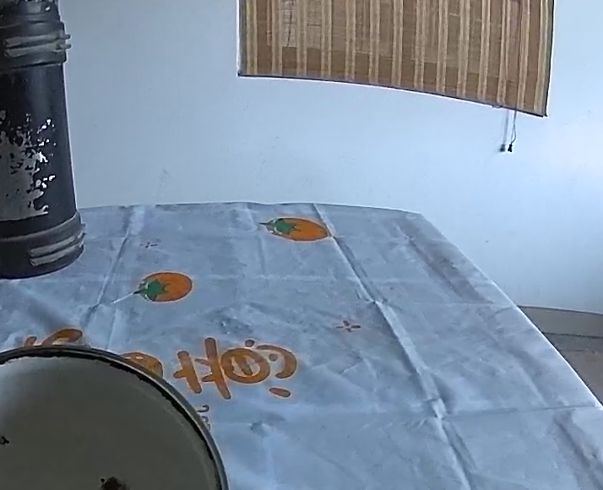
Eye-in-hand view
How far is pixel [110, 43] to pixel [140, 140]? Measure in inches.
Straight line: 14.5in.
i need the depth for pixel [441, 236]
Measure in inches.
Maybe 28.0in.
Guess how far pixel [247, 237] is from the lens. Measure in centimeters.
Looks like 62.7cm.
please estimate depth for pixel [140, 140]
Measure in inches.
Its depth is about 68.0in.
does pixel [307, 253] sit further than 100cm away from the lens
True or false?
false
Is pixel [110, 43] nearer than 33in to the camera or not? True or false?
false
